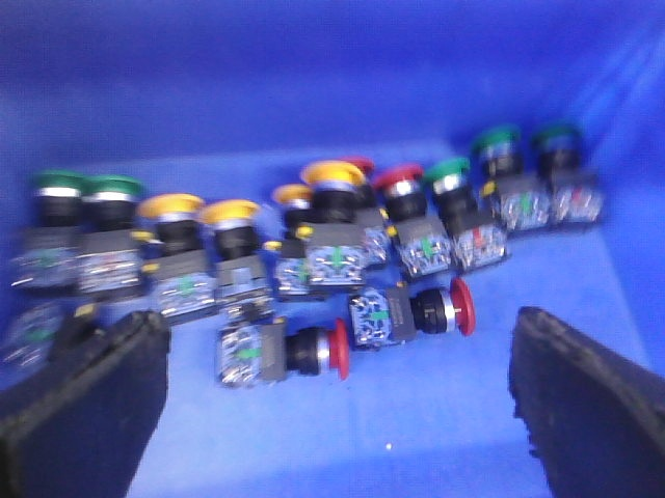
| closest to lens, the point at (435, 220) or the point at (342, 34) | point at (342, 34) |
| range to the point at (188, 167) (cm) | 36.7 |
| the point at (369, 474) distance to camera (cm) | 30.8 |
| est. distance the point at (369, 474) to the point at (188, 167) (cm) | 23.6 |
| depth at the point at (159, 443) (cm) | 30.9 |
